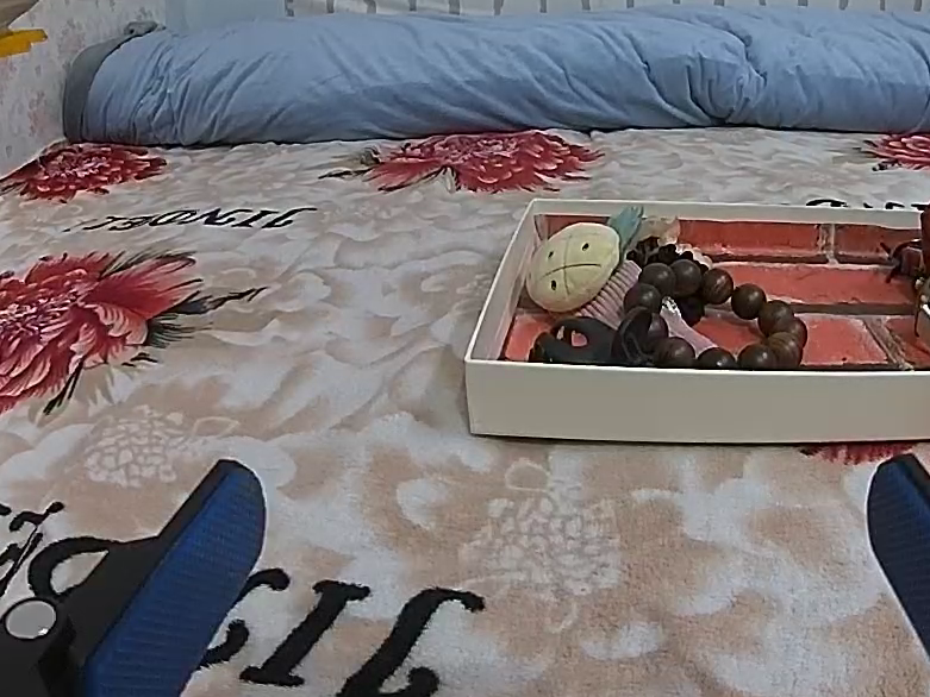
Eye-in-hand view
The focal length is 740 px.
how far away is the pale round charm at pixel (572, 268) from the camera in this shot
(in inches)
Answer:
14.8
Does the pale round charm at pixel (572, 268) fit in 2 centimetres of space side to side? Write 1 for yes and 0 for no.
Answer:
0
